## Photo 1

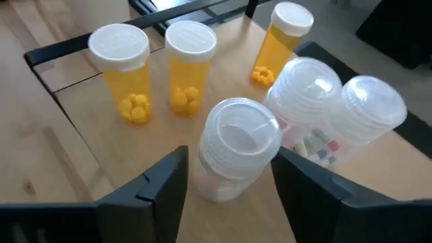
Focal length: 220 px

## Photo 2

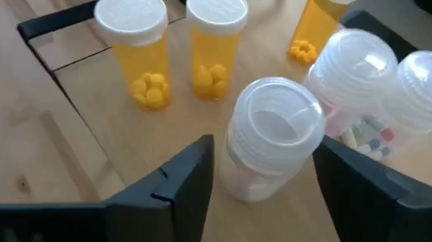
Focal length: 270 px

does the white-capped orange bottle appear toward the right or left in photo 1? Left.
